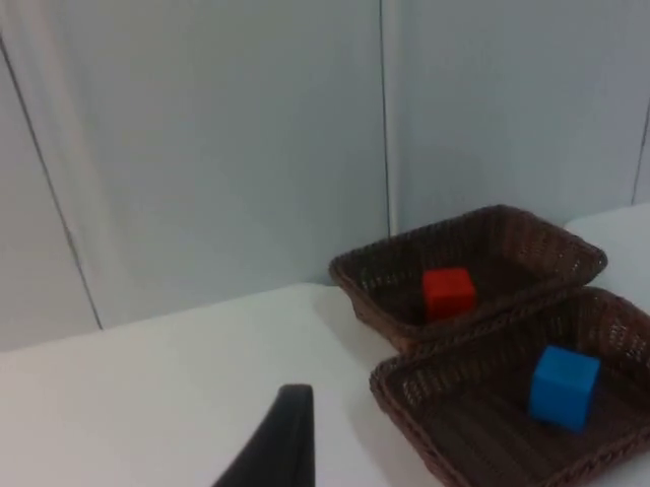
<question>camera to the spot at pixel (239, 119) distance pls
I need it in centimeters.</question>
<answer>71.6 cm</answer>
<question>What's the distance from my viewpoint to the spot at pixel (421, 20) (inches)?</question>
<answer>28.5 in</answer>
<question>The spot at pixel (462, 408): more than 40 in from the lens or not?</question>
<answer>no</answer>
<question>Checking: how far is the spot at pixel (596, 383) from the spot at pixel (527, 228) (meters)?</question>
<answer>0.246 m</answer>
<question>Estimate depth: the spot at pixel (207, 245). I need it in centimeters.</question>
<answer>78.2 cm</answer>
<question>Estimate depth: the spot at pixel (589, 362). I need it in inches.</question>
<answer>22.8 in</answer>
